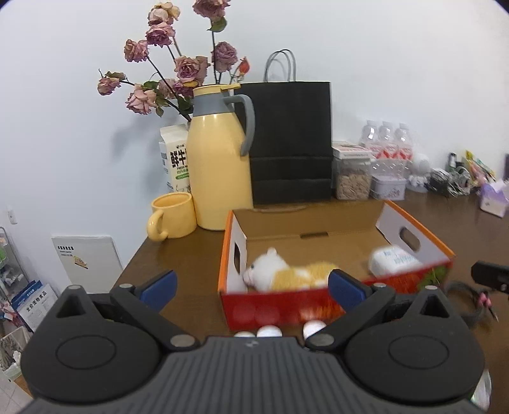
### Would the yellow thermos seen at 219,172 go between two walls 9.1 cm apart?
Nope.

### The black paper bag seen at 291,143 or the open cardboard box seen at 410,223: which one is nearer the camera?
The open cardboard box is nearer.

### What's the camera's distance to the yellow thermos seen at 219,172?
The camera is 0.481 m from the yellow thermos seen at 219,172.

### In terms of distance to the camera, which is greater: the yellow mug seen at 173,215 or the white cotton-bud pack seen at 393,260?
The yellow mug is more distant.

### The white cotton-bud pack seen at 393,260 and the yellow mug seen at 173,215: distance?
Approximately 0.425 m.

